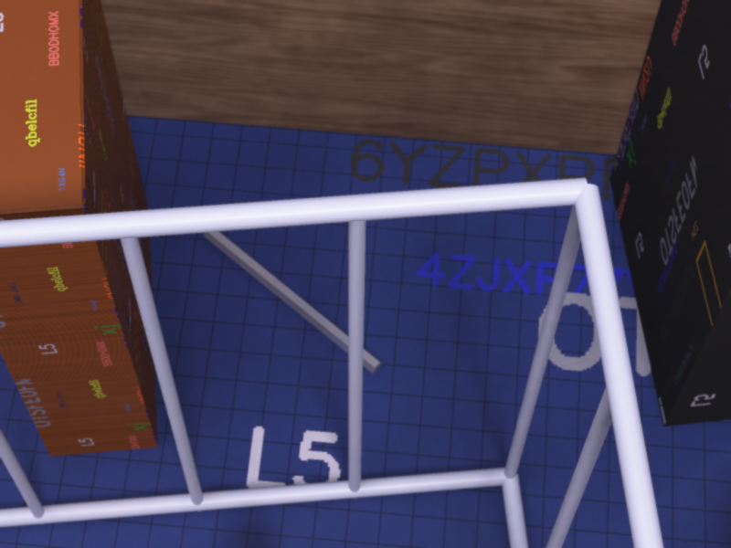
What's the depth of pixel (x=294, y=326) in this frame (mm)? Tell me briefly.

Maybe 563 mm.

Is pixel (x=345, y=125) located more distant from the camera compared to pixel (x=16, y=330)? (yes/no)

Yes

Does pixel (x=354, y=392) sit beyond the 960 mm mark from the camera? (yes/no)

No

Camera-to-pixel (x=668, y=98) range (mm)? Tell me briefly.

Approximately 496 mm.

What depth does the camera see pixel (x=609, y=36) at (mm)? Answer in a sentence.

That's 1379 mm.

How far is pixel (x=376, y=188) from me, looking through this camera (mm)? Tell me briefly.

Roughly 589 mm from the viewpoint.

